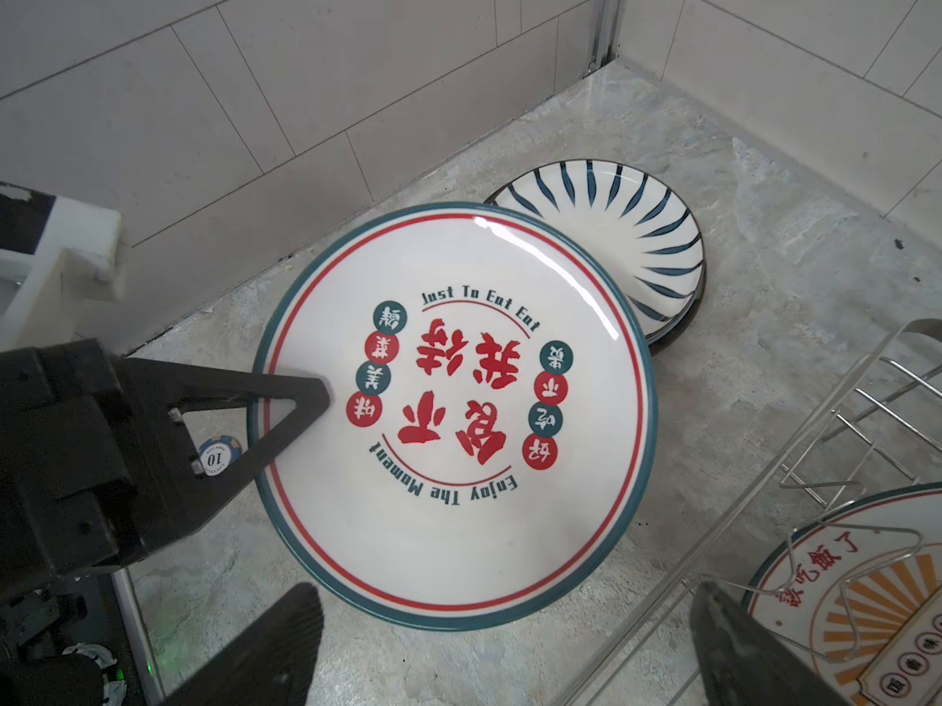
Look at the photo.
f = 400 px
In terms of the image's left and right, which way does the chosen plate at (454, 493) go to reach the striped plate at (612, 207)?
Right

Should the gripper move right or left so that it ends up farther from the dish rack at (925, 428)?
Left

which direction in depth does the chosen plate at (454, 493) travel to get to the striped plate at (612, 207): farther from the camera or closer to it?
Farther

The chosen plate at (454, 493) doesn't move, so does the dish rack at (925, 428) have to travel farther from the camera or closer to the camera to get to it?
Closer

